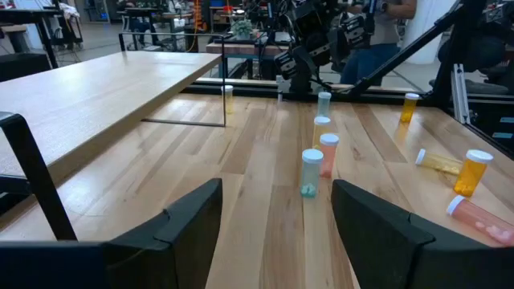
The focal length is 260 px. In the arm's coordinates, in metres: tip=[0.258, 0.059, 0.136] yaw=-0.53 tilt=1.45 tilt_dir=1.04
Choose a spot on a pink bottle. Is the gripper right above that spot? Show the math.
Pink bottle: pixel (328, 155)
Spot straight below the gripper: below the picture
Error right in the picture ≈ 0.091 m
Error up in the picture ≈ 0.244 m
Picture right, in the arm's axes = (cos(yaw), sin(yaw)) = (cos(-0.53), sin(-0.53)) = (0.863, -0.506)
Picture up, in the arm's axes = (-sin(yaw), cos(yaw)) = (0.506, 0.863)
Move = error right × picture right + error up × picture up = 0.091 × (0.863, -0.506) + 0.244 × (0.506, 0.863) = (0.202, 0.165) m
Goal = tip + move = (0.258, 0.059) + (0.202, 0.165) = (0.460, 0.224) m
Length of the move = √(0.202² + 0.165²) = 0.261 m
Lined up (within 0.02 m)? 0.261 ≥ 0.02, so no
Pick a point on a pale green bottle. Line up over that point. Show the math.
Pale green bottle: pixel (312, 172)
Spot straight below the gripper: below the picture
Error right in the picture ≈ 0.058 m
Error up in the picture ≈ 0.195 m
Picture right, in the arm's axes = (cos(yaw), sin(yaw)) = (cos(-0.53), sin(-0.53)) = (0.863, -0.506)
Picture up, in the arm's axes = (-sin(yaw), cos(yaw)) = (0.506, 0.863)
Move = error right × picture right + error up × picture up = 0.058 × (0.863, -0.506) + 0.195 × (0.506, 0.863) = (0.149, 0.139) m
Goal = tip + move = (0.258, 0.059) + (0.149, 0.139) = (0.407, 0.198) m
Length of the move = √(0.149² + 0.139²) = 0.204 m
Lined up before the move (within 0.02 m)? 0.204 ≥ 0.02, so no
